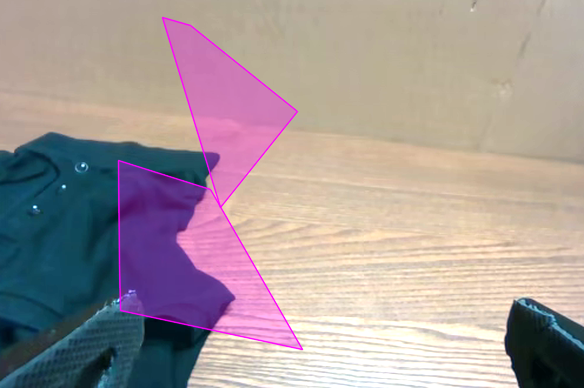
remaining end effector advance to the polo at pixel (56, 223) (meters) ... 0.20
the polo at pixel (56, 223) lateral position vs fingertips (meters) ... left by 0.23
